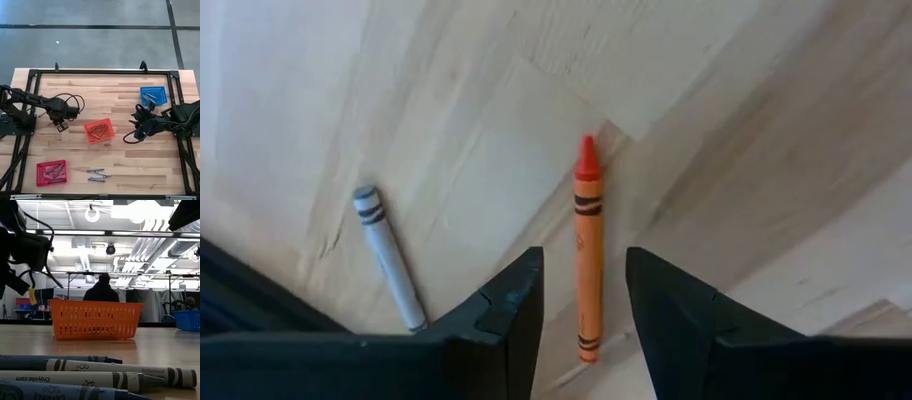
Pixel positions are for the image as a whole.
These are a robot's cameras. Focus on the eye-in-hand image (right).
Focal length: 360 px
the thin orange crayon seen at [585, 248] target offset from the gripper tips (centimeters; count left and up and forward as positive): (0.1, 0.1, 0.9)
